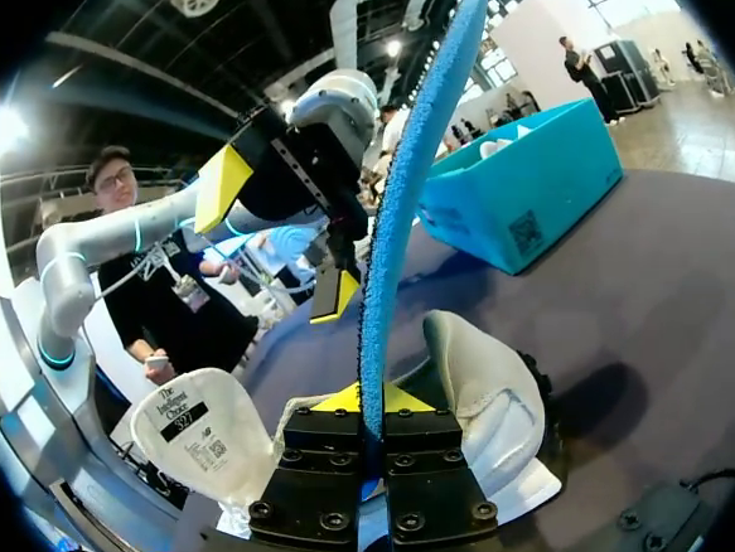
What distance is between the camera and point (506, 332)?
22.9cm

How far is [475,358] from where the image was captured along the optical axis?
0.093 meters

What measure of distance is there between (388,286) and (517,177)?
273mm

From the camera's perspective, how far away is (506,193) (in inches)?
10.16

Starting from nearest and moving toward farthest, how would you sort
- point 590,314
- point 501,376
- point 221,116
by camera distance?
point 501,376
point 590,314
point 221,116

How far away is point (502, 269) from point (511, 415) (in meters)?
0.266

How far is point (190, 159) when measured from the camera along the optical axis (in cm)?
508.9

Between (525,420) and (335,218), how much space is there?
20.3 centimetres

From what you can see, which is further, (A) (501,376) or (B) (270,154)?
(B) (270,154)

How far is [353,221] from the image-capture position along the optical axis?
0.233m

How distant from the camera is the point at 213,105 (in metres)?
4.264

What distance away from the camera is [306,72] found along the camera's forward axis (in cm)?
487.0

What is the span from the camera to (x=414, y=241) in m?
0.679

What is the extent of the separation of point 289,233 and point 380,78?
6254 mm

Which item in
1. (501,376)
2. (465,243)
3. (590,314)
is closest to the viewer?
(501,376)

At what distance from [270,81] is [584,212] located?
6.907m

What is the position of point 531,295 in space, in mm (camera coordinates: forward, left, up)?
(244, -174, -20)

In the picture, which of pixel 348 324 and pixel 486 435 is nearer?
pixel 486 435

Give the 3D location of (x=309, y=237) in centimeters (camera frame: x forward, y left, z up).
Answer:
(299.8, 66.9, 44.6)

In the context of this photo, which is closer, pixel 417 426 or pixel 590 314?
pixel 417 426

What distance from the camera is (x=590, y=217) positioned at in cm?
25.9

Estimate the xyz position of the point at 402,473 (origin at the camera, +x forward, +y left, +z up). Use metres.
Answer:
(0.059, -0.010, -0.056)

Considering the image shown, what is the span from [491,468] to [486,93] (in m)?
8.003
